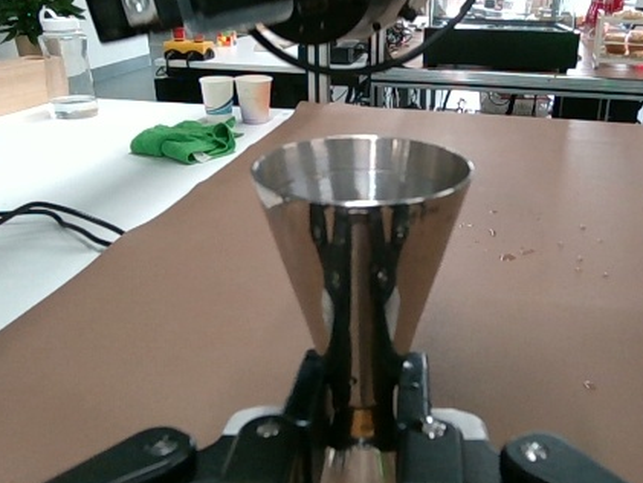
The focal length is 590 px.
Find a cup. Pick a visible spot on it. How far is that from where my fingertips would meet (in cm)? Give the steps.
Where the fingertips would meet: at (364, 406), depth ≈ 16.4 cm
Cup: at (252, 84), depth ≈ 115.6 cm
Forward = object depth - fingertip depth = 115.6 - 16.4 = 99.2 cm
Right of the fingertips ≈ -28.1 cm
Down from the fingertips ≈ -25.3 cm
Straight-line distance = sqrt(forward^2 + right^2 + down^2) = sqrt(99.2^2 + (-28.1)^2 + (-25.3)^2) = 106.2 cm
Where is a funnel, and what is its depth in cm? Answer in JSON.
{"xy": [361, 207], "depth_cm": 10.9}
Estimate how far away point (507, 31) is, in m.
1.823
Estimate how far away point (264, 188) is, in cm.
11.8
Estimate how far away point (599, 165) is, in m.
0.957
